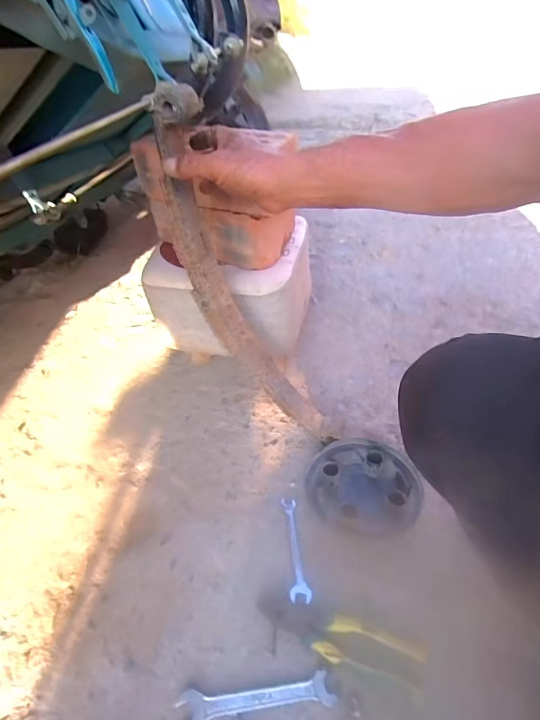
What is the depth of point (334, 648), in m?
0.48
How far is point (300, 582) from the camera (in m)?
0.56
